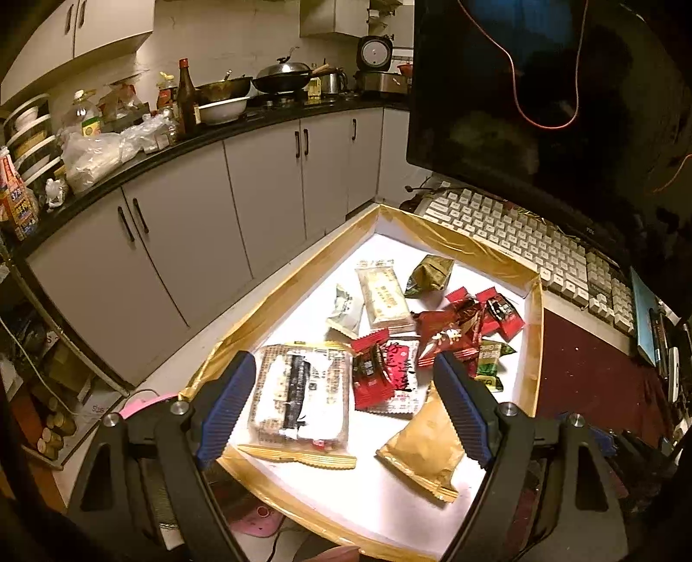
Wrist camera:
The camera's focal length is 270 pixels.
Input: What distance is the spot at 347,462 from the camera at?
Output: Approx. 15.1 cm.
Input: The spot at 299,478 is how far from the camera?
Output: Approx. 14.5 cm.
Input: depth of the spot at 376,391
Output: Approx. 18.3 cm.
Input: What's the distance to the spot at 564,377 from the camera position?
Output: Approx. 19.9 cm.
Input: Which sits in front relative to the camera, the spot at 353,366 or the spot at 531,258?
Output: The spot at 353,366.
